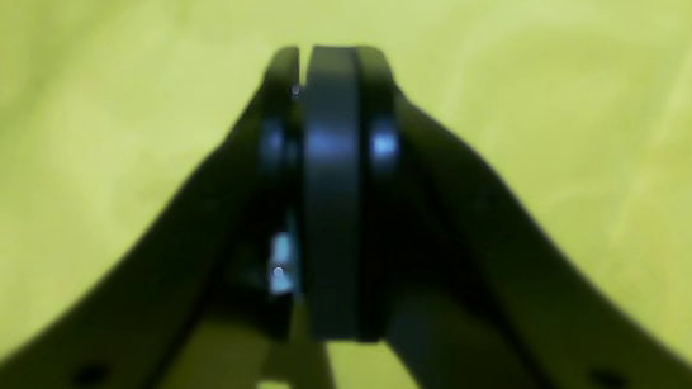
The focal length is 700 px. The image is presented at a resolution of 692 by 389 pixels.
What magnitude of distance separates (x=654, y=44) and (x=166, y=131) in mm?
175

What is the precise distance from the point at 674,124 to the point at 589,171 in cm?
4.1

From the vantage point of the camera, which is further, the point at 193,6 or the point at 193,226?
the point at 193,6

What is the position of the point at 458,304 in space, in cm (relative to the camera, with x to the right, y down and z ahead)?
(1.2, 1.2, 7.8)

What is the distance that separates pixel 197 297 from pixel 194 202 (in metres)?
0.02

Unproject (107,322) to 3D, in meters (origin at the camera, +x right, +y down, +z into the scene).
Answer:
(-0.022, 0.012, 0.066)

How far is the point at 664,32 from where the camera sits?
250mm

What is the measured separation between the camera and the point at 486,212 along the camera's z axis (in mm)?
81

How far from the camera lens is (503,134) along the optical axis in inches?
9.06

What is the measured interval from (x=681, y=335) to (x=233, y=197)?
21.7 centimetres

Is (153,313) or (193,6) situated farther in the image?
(193,6)

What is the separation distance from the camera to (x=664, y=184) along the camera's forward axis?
249 millimetres

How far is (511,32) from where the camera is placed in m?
0.23

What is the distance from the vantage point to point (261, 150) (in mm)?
93

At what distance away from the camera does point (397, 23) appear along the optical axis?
21.9 cm

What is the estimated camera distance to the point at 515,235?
0.08 m

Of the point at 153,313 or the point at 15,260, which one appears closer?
the point at 153,313

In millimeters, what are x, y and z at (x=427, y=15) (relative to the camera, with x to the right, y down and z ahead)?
(27, -58, 222)

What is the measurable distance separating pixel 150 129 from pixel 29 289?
0.05 metres

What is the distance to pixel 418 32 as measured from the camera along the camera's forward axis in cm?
22.1

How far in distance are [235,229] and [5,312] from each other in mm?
131
